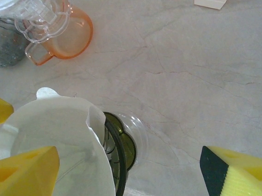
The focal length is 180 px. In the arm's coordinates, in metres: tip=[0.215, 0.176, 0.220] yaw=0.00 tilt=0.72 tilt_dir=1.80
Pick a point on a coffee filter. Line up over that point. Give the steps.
Coffee filter: at (55, 132)
Going straight down, the gripper lands at: (155, 138)
Gap right in the image ~ -0.073 m
Gap up in the image ~ 0.011 m
Image right, in the arm's axes = (cos(yaw), sin(yaw)) = (cos(0.00), sin(0.00)) = (1.000, 0.000)
Image up, in the arm's axes = (-sin(yaw), cos(yaw)) = (0.000, 1.000)
Move = gap right * image right + gap up * image up = -0.073 * (1.000, 0.000) + 0.011 * (0.000, 1.000) = (-0.073, 0.011) m
Target = tip + move = (0.215, 0.176) + (-0.073, 0.011) = (0.142, 0.187) m
Length of the move = sqrt((-0.073)**2 + 0.011**2) = 0.074 m
Lined up before the move (within 0.02 m)? 0.074 >= 0.02, so no
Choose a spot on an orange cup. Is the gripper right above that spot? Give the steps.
Orange cup: at (71, 35)
Going straight down, the gripper lands at: (155, 138)
Gap right in the image ~ -0.159 m
Gap up in the image ~ 0.200 m
Image right, in the arm's axes = (cos(yaw), sin(yaw)) = (cos(0.00), sin(0.00)) = (1.000, 0.000)
Image up, in the arm's axes = (-sin(yaw), cos(yaw)) = (0.000, 1.000)
Move = gap right * image right + gap up * image up = -0.159 * (1.000, 0.000) + 0.200 * (0.000, 1.000) = (-0.159, 0.200) m
Target = tip + move = (0.215, 0.176) + (-0.159, 0.200) = (0.056, 0.376) m
Length of the move = sqrt((-0.159)**2 + 0.200**2) = 0.256 m
Lined up (within 0.02 m)? 0.256 >= 0.02, so no
